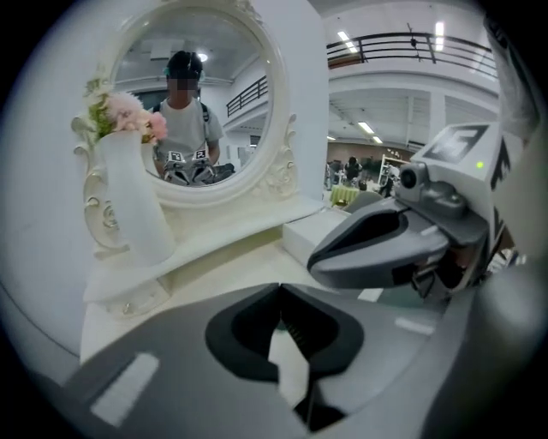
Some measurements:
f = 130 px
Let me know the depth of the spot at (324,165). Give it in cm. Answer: 69.2 centimeters
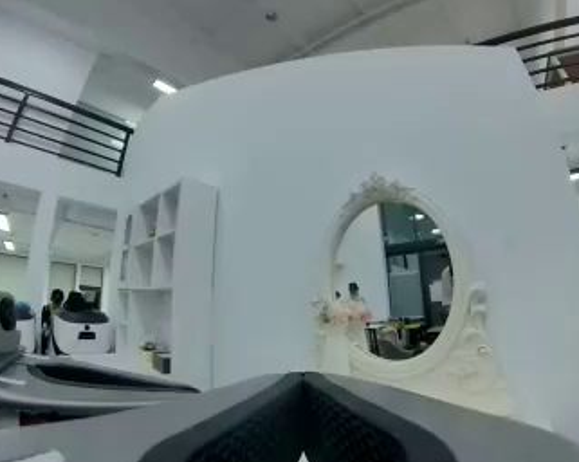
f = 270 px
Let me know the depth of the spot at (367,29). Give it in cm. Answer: 403.5 centimeters
